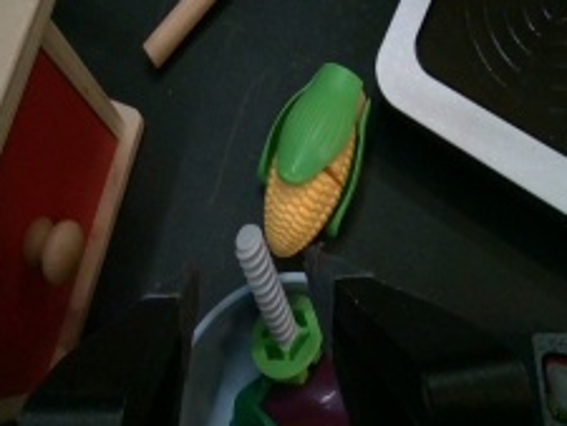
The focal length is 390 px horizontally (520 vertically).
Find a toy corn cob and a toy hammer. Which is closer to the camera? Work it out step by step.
Toy corn cob: pixel (311, 162), depth ≈ 20.2 cm
Toy hammer: pixel (190, 18), depth ≈ 25.9 cm
Compare the depths: 20.2 < 25.9
Closer to the camera: toy corn cob
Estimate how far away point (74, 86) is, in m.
0.19
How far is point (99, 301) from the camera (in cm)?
24.1
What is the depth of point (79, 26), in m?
0.28
